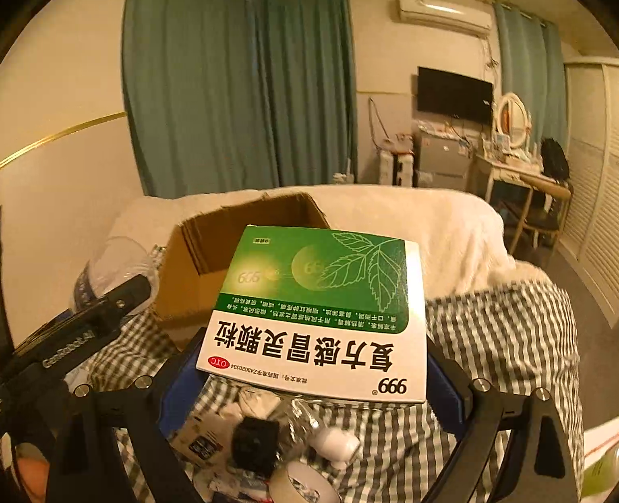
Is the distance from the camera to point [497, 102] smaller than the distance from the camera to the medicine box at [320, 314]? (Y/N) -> N
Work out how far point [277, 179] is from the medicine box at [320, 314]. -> About 2.34 m
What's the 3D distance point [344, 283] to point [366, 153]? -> About 2.26 m
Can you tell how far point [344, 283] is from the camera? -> About 0.10 m
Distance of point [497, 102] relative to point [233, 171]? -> About 2.47 m
